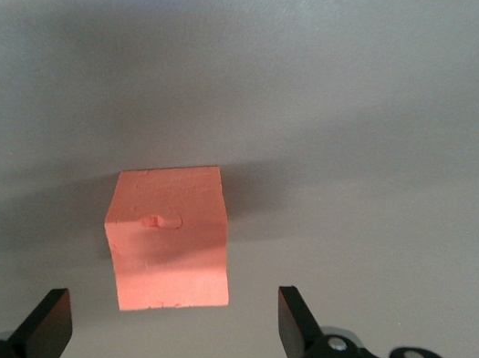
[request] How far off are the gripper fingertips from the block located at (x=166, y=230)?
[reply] Roughly 3.3 centimeters.
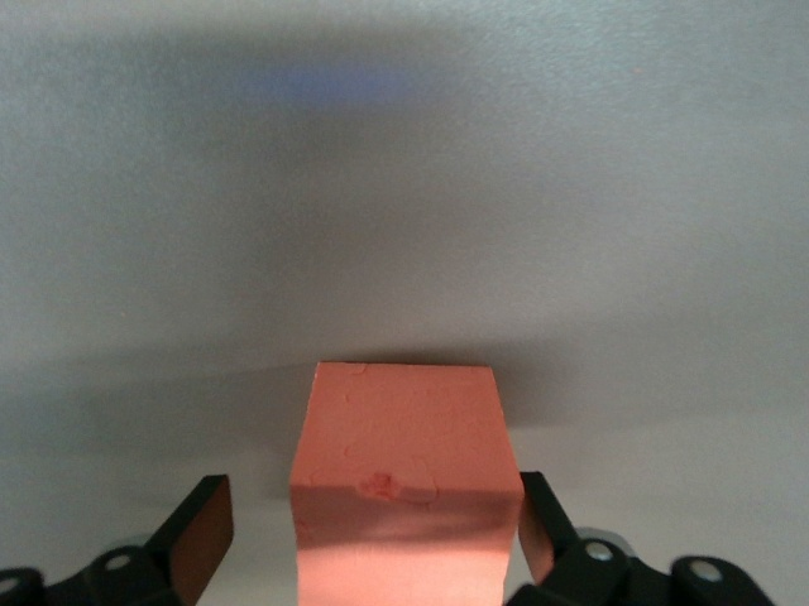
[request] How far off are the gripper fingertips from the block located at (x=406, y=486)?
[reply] Roughly 4.2 centimeters.
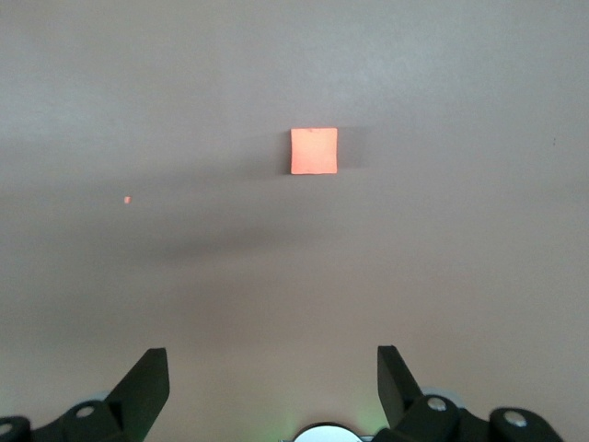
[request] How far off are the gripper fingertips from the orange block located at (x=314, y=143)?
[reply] Roughly 36.5 centimeters.
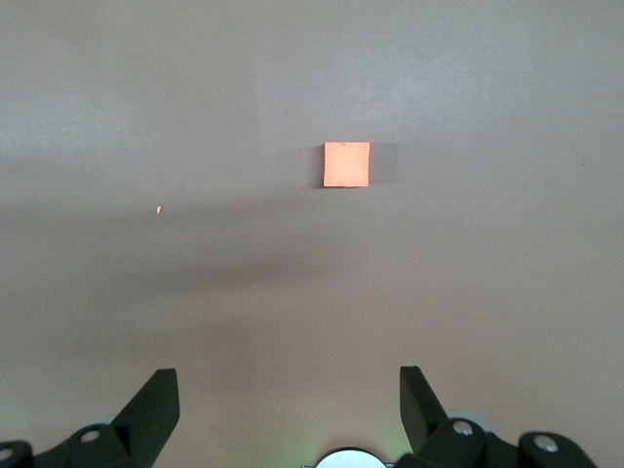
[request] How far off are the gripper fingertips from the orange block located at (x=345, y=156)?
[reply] Roughly 40.6 centimeters.
